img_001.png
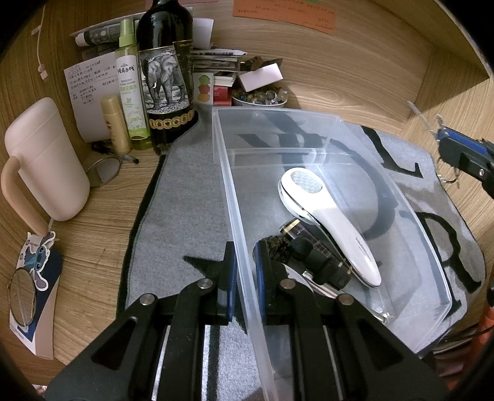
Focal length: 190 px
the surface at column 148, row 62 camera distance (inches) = 5.8
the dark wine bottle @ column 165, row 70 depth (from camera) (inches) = 6.3
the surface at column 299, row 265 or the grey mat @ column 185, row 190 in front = surface at column 299, row 265
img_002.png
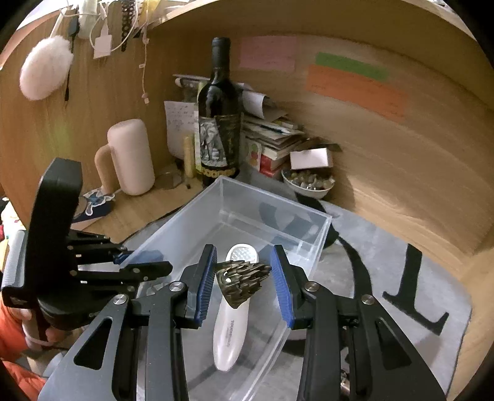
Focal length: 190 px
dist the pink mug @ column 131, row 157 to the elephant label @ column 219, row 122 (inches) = 6.6
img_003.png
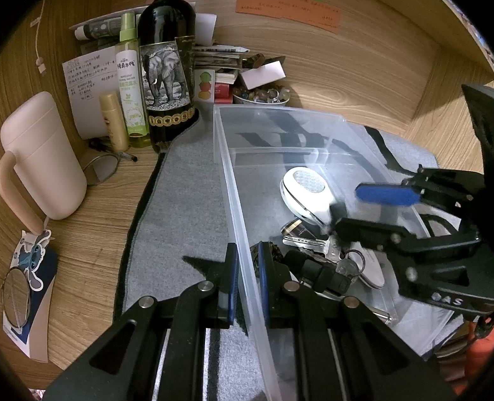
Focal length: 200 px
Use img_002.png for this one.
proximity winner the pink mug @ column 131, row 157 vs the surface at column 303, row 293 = surface at column 303, row 293
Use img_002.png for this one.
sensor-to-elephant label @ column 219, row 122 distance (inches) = 9.8
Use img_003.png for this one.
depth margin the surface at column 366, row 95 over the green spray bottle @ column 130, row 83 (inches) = 6.4
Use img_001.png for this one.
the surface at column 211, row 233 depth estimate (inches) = 7.0
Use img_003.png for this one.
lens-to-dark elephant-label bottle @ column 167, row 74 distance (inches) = 6.7
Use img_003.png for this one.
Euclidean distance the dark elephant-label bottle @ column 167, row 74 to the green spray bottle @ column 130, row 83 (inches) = 2.8
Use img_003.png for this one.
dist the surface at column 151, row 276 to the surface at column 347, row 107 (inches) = 19.7
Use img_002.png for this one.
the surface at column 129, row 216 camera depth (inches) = 11.6
